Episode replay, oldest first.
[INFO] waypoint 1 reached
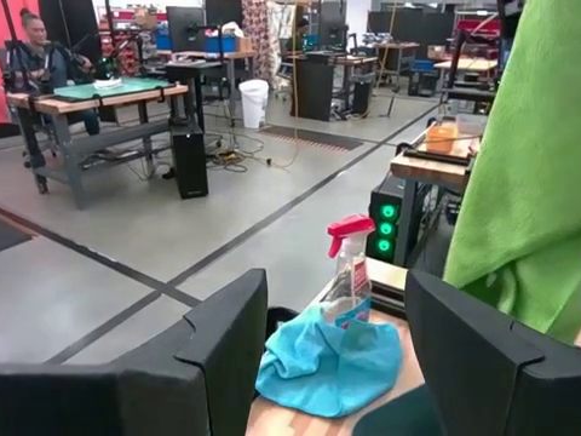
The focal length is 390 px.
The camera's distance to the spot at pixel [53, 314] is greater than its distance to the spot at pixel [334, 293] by 4.8 ft.
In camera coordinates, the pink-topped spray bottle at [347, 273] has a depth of 2.1 ft.
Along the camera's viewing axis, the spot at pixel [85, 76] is 11.4 ft out.
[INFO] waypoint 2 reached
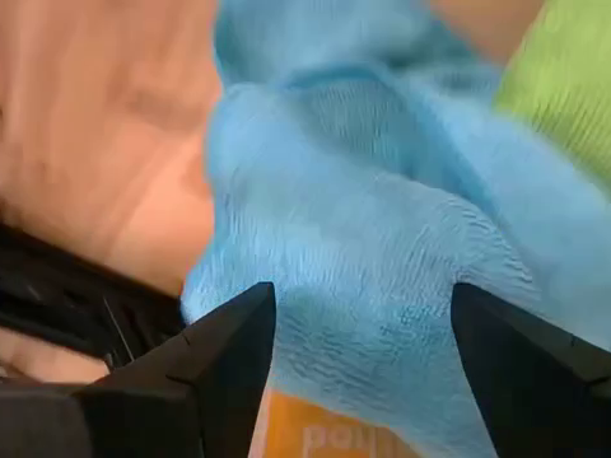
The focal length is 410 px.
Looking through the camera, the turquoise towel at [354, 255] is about 0.4 ft away.
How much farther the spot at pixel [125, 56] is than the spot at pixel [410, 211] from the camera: 0.2 ft.
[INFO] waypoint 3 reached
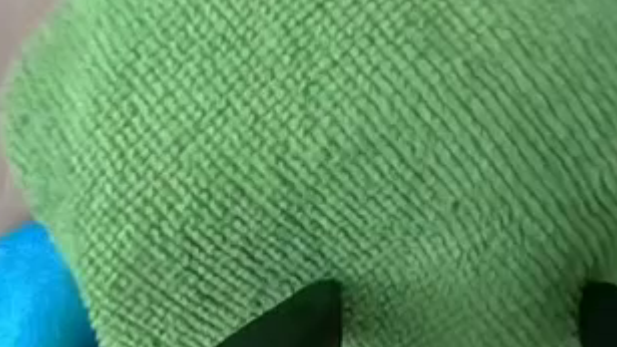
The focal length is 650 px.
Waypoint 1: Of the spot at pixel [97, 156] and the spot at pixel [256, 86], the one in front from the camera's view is the spot at pixel [97, 156].
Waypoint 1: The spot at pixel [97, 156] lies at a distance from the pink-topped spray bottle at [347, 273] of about 11.8 ft.
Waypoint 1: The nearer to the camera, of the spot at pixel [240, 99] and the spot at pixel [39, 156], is the spot at pixel [39, 156].
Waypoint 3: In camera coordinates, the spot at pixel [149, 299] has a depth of 0.4 ft.
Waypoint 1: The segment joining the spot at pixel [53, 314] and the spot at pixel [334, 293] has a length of 6.6 ft.
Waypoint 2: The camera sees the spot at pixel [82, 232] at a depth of 0.8 ft.
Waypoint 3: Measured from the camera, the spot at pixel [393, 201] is 0.3 ft away.
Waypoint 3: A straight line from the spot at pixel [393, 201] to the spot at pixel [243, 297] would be 0.1 ft long.
